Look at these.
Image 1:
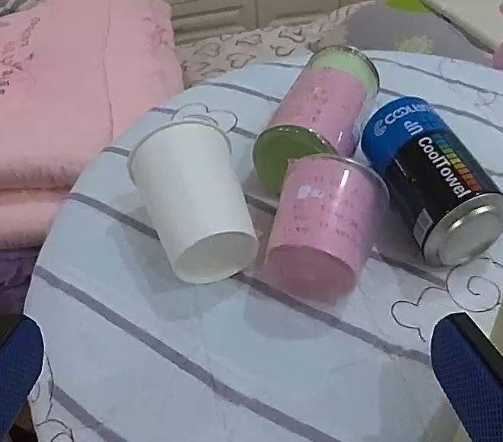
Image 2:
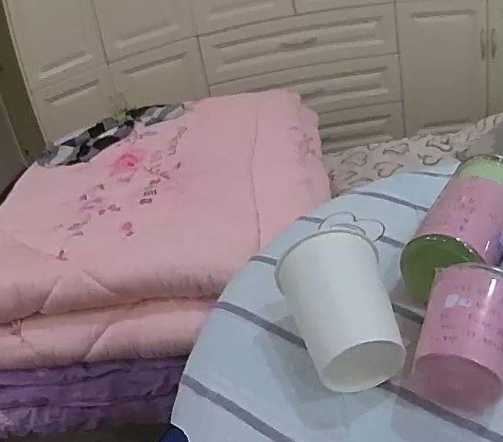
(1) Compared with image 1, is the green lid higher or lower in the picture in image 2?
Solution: Lower
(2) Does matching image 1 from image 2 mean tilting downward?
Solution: Yes
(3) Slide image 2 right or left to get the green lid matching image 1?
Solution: Left
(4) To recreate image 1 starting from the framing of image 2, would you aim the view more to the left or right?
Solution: Right
